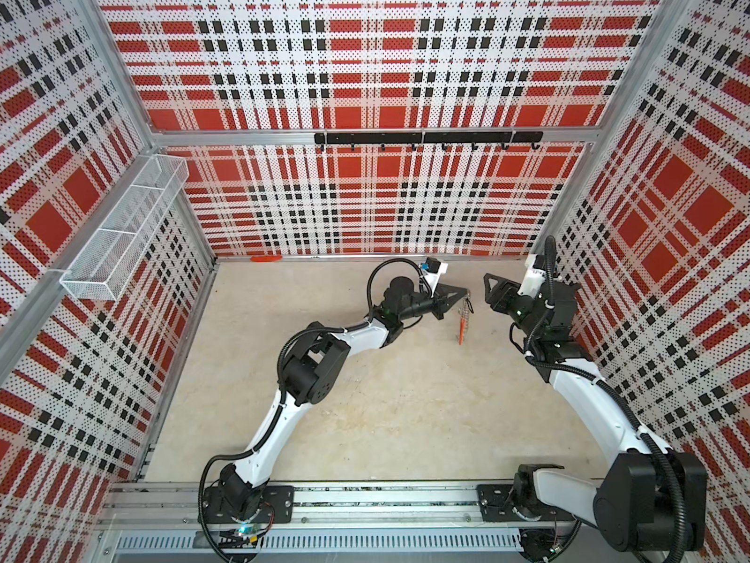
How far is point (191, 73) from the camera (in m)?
0.821
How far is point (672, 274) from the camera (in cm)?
73.3
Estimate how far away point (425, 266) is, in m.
0.835
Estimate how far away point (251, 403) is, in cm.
90.2
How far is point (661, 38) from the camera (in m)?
0.744
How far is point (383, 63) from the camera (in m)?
0.803
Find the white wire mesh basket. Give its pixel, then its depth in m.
(104, 267), 0.703 m
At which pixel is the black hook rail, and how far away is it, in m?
(443, 138), 0.908 m
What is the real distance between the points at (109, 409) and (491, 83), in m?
1.182
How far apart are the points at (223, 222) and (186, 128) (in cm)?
32.5
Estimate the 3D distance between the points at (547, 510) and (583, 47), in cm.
100.6
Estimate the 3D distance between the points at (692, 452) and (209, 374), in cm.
111.0
